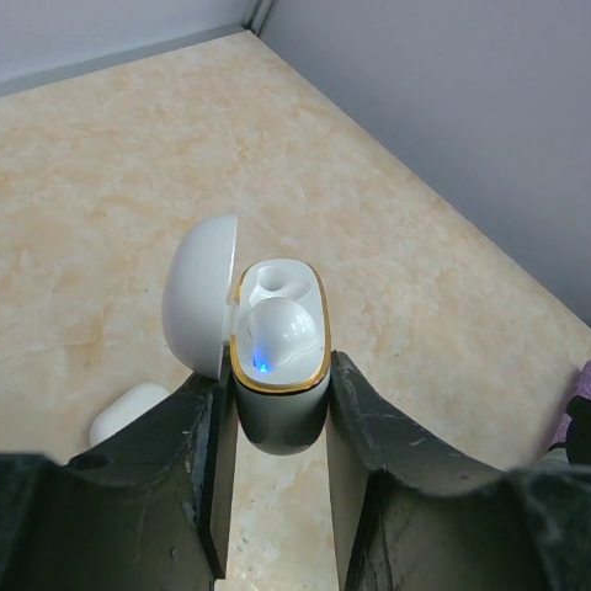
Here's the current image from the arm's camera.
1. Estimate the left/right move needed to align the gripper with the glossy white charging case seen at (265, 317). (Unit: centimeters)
0.3 centimeters left
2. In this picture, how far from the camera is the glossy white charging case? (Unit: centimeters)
Approx. 11.6 centimeters
